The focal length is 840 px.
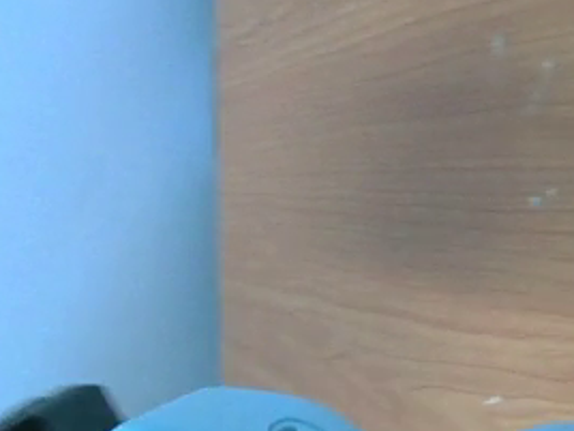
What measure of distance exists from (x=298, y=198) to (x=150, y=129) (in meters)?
0.233

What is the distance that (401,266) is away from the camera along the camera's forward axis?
1.282 feet

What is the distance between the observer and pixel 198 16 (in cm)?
70.3

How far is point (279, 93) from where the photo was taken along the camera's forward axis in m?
0.523

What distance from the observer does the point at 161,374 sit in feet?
2.333

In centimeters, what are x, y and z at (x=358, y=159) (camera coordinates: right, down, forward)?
(3.7, -2.8, 42.8)

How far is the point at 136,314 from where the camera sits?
0.700 m

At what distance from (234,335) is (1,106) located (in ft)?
0.785

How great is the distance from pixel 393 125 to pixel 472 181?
0.070 meters

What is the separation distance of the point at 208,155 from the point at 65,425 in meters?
0.492

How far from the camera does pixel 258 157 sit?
561 millimetres

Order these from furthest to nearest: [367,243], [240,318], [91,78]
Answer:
[91,78], [240,318], [367,243]

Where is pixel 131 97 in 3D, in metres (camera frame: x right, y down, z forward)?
(-0.118, -0.090, 0.688)

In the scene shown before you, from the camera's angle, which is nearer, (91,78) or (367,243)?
(367,243)

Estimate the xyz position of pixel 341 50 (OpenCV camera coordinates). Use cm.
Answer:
(3.0, -8.5, 44.4)

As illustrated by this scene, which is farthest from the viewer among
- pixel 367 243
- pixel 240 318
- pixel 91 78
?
pixel 91 78

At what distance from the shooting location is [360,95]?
1.392ft

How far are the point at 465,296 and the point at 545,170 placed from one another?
0.071 meters

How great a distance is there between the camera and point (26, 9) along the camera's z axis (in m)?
0.657

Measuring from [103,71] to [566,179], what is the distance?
1.540 feet

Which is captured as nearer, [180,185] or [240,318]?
[240,318]

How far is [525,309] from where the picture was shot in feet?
1.001

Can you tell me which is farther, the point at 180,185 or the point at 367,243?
the point at 180,185
